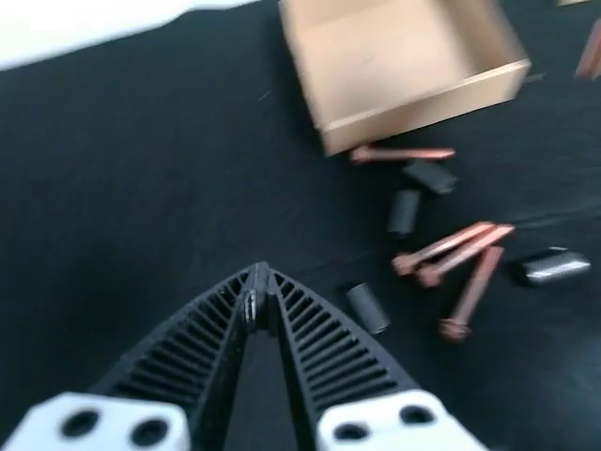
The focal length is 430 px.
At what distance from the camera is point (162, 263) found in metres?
0.323

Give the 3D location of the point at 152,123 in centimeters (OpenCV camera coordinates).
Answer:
(-12.1, -8.3, 37.0)

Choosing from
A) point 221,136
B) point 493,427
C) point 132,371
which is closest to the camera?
point 132,371

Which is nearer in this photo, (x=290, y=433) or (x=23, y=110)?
(x=290, y=433)

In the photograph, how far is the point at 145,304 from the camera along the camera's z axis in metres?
0.311

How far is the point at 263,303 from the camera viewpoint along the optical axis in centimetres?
11.8

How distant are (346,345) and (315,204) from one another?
0.237m

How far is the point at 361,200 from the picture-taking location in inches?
12.87

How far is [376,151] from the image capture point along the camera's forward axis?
33.4cm

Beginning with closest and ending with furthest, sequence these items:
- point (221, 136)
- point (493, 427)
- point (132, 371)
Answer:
point (132, 371) → point (493, 427) → point (221, 136)

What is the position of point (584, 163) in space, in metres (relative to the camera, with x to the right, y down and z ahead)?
(0.219, -0.042, 0.320)

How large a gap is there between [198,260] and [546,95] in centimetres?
30.3

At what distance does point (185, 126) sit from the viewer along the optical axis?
1.204 ft

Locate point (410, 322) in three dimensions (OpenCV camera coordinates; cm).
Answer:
(8.0, 7.0, 29.0)

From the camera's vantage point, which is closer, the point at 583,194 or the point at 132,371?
the point at 132,371

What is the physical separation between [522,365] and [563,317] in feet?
0.143

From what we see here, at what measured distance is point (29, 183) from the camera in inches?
14.14

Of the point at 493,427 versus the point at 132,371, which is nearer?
the point at 132,371

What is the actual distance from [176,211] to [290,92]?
0.142 m

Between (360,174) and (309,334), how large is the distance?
0.249 m

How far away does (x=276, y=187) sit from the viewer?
1.108ft

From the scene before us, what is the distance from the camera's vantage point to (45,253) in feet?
1.097

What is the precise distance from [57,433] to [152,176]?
0.302 meters
